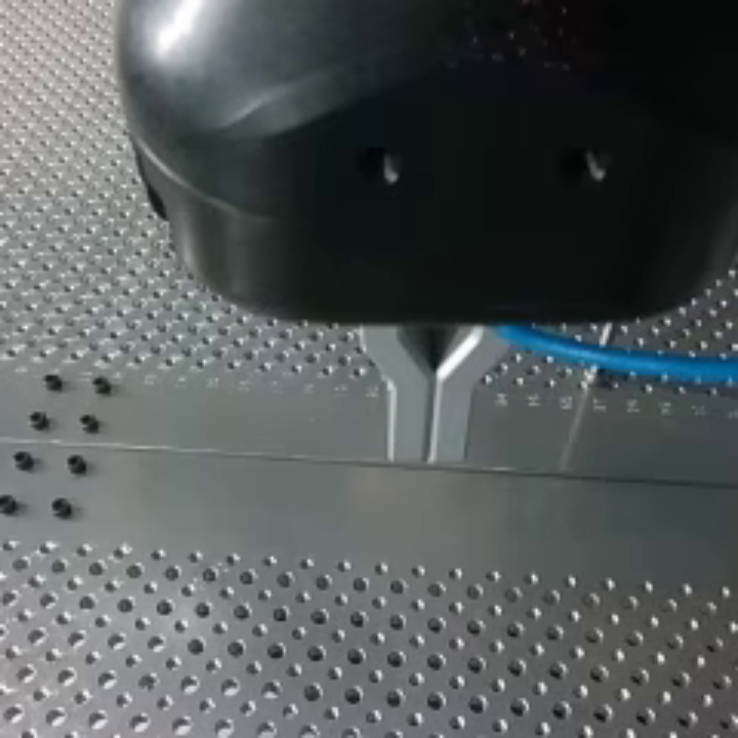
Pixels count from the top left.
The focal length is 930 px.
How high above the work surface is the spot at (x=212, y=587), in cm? 0.0
